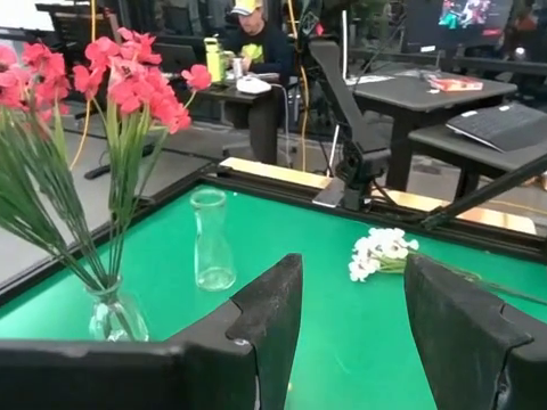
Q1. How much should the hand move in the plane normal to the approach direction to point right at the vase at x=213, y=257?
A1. 0.148 meters left, 0.189 meters down

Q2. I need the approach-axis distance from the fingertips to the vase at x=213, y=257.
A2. 0.373 meters

